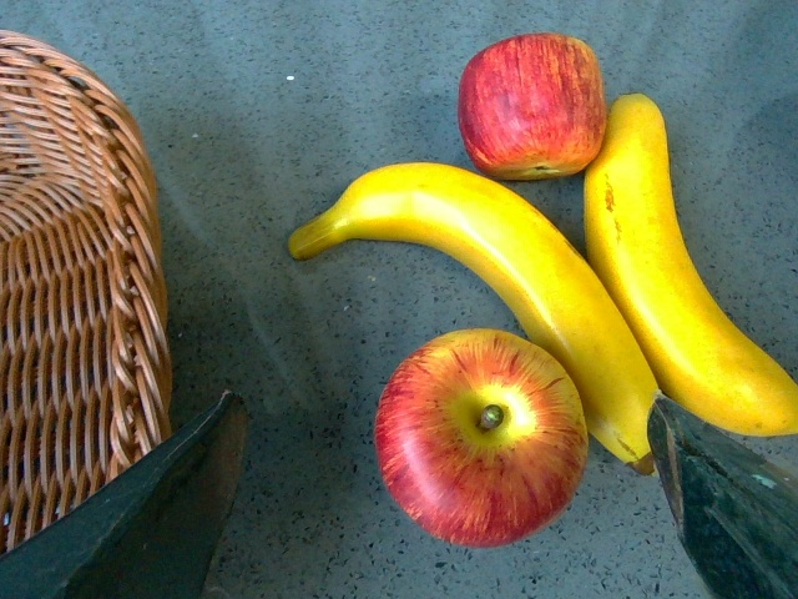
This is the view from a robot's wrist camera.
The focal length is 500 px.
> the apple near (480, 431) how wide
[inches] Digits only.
2.6
